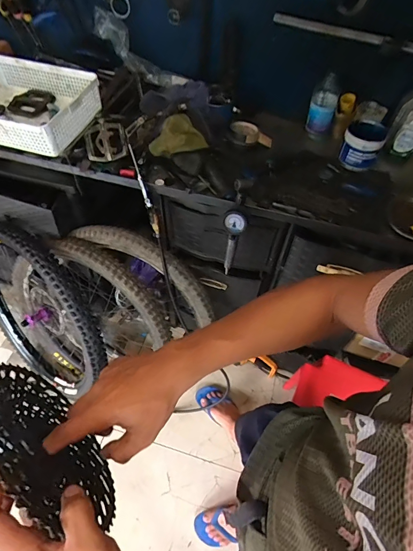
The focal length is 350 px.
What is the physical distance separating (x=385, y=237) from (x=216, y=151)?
1.566ft

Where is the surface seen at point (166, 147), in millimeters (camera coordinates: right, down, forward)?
(-104, -328, 888)

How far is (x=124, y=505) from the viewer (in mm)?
1187

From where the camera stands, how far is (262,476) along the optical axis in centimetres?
50.6

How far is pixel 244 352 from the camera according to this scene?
1.292ft

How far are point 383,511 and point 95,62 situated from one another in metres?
1.238

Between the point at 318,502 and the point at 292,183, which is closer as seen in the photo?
the point at 318,502

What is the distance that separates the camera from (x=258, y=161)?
934 millimetres

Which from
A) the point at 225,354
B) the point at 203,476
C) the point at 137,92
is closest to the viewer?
the point at 225,354

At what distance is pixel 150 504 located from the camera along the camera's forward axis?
120.1 cm

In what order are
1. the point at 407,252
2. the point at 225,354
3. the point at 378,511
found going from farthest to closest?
the point at 407,252
the point at 225,354
the point at 378,511

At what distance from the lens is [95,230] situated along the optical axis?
1.082 meters

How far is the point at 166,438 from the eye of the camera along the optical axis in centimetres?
130.8

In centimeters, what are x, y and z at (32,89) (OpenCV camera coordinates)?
(-48.6, -52.0, 96.3)

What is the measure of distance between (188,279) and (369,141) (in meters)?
0.608

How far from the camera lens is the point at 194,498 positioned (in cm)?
121.7

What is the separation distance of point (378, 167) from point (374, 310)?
736 mm

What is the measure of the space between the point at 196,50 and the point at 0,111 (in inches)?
21.58

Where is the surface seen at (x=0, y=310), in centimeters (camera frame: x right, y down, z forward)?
(-83.7, 14.3, 140.5)

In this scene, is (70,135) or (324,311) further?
(70,135)

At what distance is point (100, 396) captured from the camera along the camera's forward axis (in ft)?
1.190

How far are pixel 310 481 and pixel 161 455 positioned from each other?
1076 millimetres
